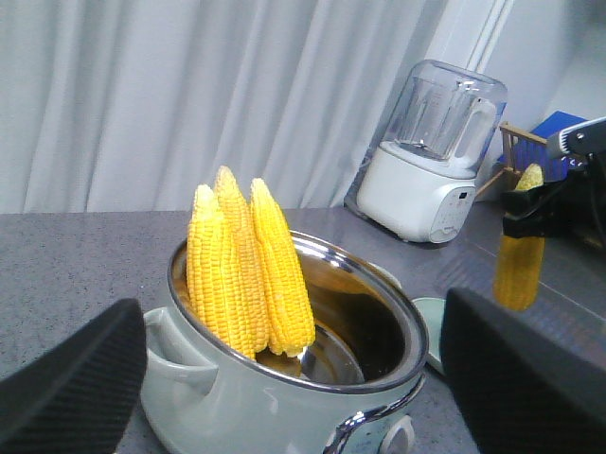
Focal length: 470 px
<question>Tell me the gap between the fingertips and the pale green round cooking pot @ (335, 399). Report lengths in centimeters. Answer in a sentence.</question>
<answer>The gap from the gripper tips to the pale green round cooking pot @ (335, 399) is around 22.0 cm.</answer>
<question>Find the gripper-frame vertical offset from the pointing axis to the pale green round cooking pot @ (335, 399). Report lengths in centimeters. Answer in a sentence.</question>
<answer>The gripper's vertical error to the pale green round cooking pot @ (335, 399), expressed in its own frame, is 16.3 cm down.</answer>
